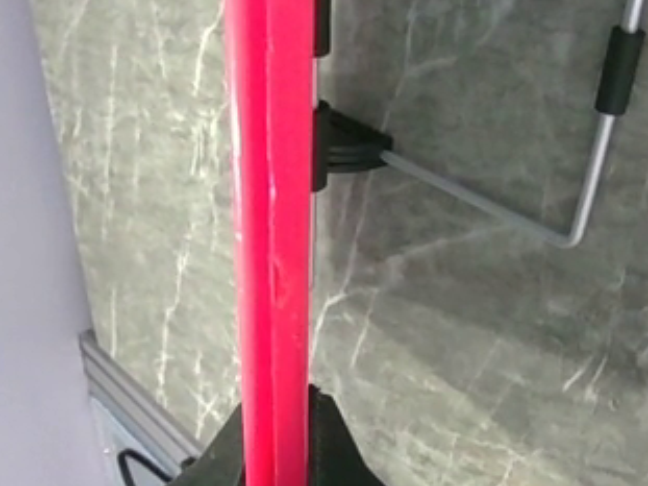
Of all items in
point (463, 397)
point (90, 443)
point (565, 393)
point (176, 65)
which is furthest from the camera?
point (90, 443)

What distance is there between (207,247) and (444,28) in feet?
0.84

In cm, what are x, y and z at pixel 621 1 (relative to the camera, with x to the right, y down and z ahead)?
(9.3, -7.5, 26.0)

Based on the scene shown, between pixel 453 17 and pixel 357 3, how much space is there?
2.10 inches

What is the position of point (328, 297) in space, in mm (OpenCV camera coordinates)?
(2, 29, 440)

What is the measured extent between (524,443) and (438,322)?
0.217 ft

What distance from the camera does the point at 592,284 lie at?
0.30m

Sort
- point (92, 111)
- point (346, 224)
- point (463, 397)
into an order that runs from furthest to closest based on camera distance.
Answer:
point (92, 111)
point (346, 224)
point (463, 397)

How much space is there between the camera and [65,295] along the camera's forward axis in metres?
0.77

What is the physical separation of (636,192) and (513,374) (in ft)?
0.35

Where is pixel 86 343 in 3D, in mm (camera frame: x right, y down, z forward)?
(-231, 98, 793)

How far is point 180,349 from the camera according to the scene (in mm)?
623

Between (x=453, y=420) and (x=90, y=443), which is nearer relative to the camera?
(x=453, y=420)

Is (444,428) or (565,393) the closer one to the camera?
(565,393)

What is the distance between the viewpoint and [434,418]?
0.40 metres

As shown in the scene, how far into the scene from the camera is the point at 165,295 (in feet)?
2.00

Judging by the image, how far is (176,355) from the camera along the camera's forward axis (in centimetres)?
63.4

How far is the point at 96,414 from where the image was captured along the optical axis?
0.84 metres

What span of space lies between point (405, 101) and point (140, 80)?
0.24 metres

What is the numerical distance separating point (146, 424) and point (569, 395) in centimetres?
49.5

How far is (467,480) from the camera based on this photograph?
39.8 cm

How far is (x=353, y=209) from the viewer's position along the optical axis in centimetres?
39.8

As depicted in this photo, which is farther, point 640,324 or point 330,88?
point 330,88
